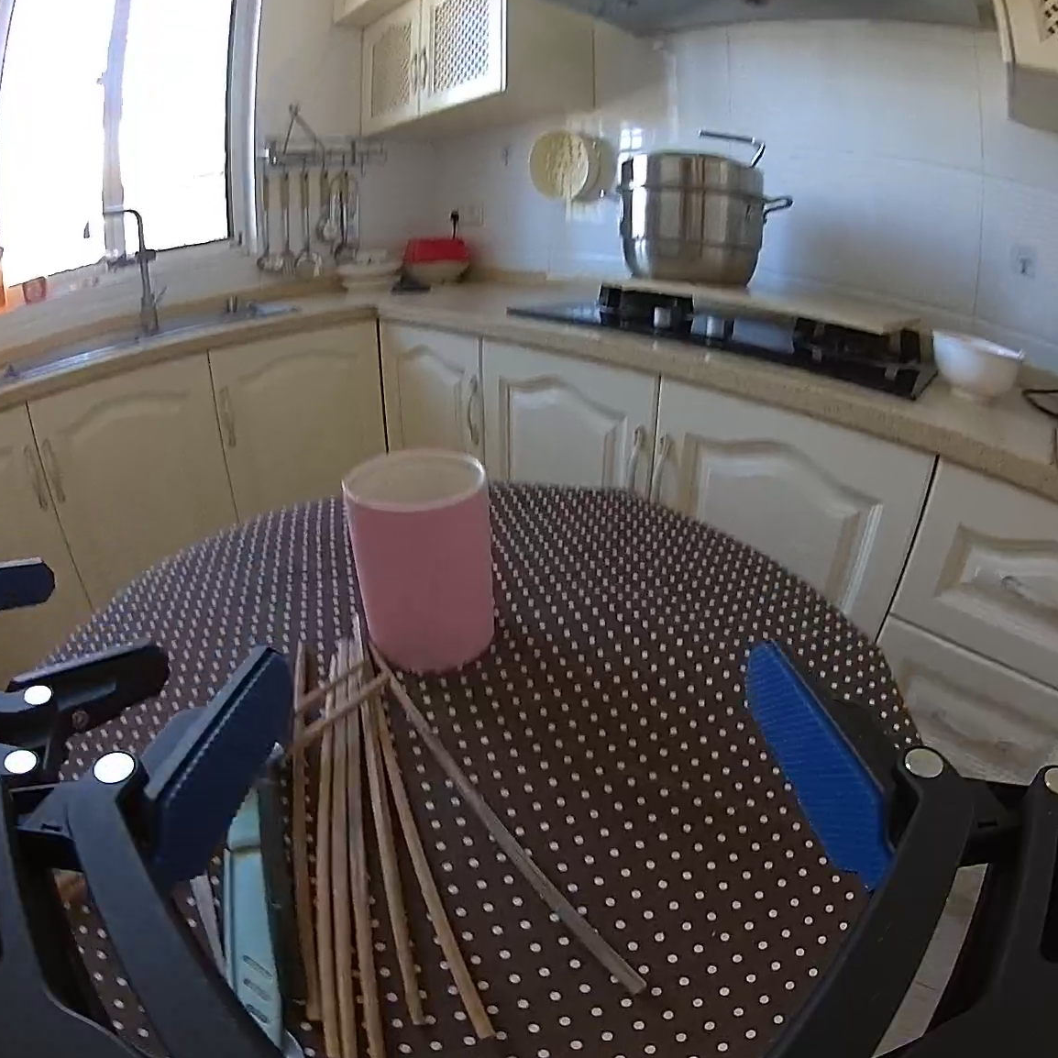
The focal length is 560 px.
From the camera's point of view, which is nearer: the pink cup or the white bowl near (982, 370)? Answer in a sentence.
Measured from the camera, the closer of the pink cup and the white bowl near (982, 370) is the pink cup.
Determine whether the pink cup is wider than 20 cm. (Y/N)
N.
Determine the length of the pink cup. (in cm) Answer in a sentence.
A ruler laid along the pink cup would read about 13.3 cm.
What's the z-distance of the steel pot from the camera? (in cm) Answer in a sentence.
The steel pot appears at a camera distance of 86.5 cm.
